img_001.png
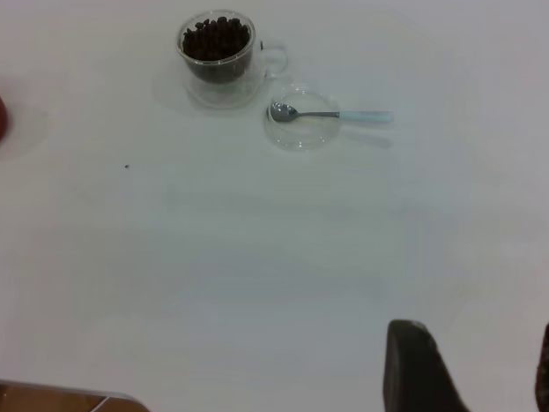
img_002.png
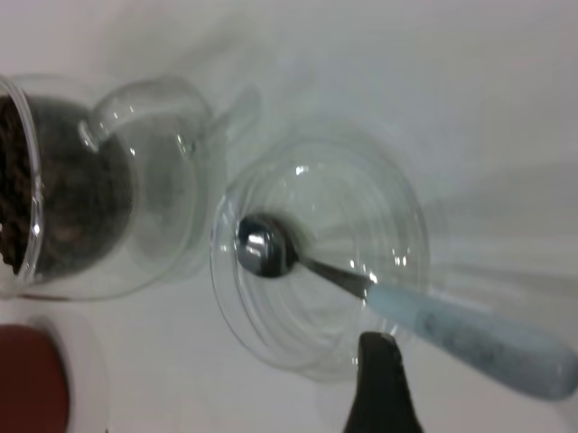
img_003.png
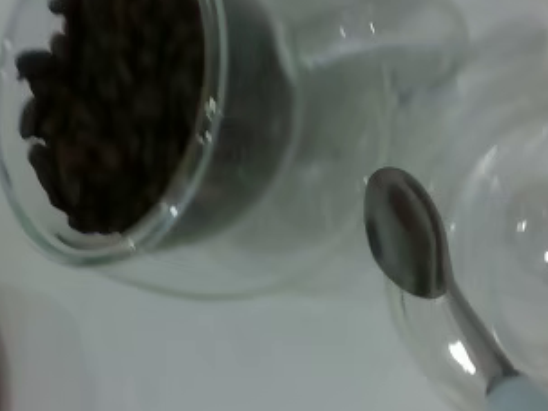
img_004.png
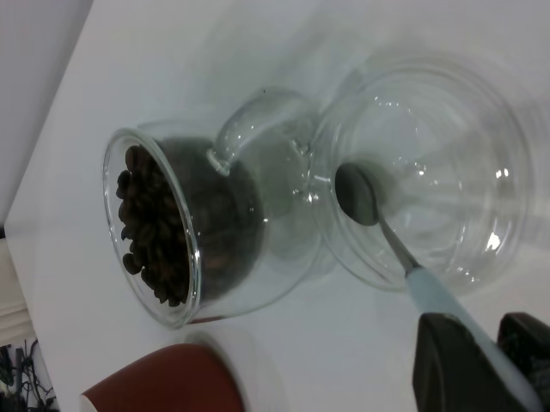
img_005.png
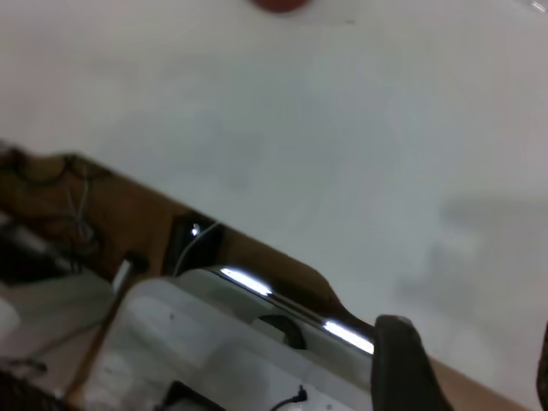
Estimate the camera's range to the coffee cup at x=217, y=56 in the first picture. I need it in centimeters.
58.3 cm
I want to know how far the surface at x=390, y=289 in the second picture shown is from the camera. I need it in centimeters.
18.3 cm
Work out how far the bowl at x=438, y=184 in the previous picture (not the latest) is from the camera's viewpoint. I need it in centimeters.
19.2 cm
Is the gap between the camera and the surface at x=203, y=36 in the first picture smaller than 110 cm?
yes
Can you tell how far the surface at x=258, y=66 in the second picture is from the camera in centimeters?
22.7 cm
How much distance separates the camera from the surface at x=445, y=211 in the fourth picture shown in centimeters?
19.2 cm
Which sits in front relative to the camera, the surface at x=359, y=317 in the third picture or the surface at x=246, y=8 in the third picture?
the surface at x=246, y=8 in the third picture
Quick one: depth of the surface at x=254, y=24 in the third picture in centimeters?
25.8 cm
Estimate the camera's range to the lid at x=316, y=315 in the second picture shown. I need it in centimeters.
21.3 cm
